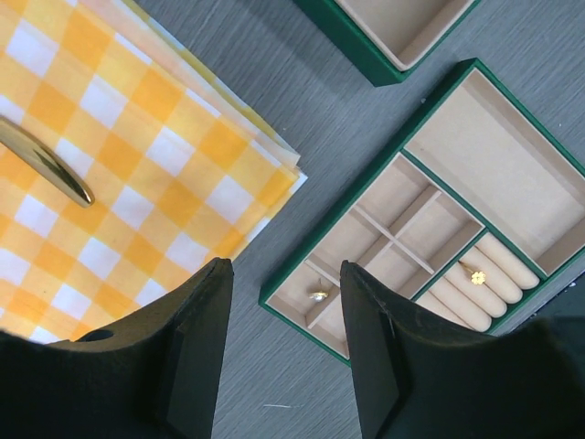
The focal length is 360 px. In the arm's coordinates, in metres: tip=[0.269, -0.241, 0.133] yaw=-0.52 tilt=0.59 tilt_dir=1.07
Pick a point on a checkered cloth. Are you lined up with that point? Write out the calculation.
Checkered cloth: at (186, 187)
Spot straight below the gripper: (288, 201)
Error right in the image ≈ -0.071 m
Error up in the image ≈ 0.012 m
Image right, in the arm's axes = (cos(yaw), sin(yaw)) = (cos(-0.52), sin(-0.52)) = (0.868, -0.497)
Image up, in the arm's axes = (-sin(yaw), cos(yaw)) = (0.497, 0.868)
Move = error right × image right + error up × image up = -0.071 × (0.868, -0.497) + 0.012 × (0.497, 0.868) = (-0.056, 0.046) m
New position = tip + move = (0.269, -0.241) + (-0.056, 0.046) = (0.213, -0.195) m
Length of the move = √((-0.056)² + 0.046²) = 0.072 m
Lined up (within 0.02 m)? 0.072 ≥ 0.02, so no
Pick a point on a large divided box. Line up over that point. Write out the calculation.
Large divided box: at (472, 196)
Spot straight below the gripper: (288, 201)
Error right in the image ≈ 0.131 m
Error up in the image ≈ 0.006 m
Image right, in the arm's axes = (cos(yaw), sin(yaw)) = (cos(-0.52), sin(-0.52)) = (0.868, -0.497)
Image up, in the arm's axes = (-sin(yaw), cos(yaw)) = (0.497, 0.868)
Move = error right × image right + error up × image up = 0.131 × (0.868, -0.497) + 0.006 × (0.497, 0.868) = (0.117, -0.060) m
New position = tip + move = (0.269, -0.241) + (0.117, -0.060) = (0.386, -0.301) m
Length of the move = √(0.117² + (-0.060)²) = 0.131 m
Lined up before the move (within 0.02 m)? 0.131 ≥ 0.02, so no
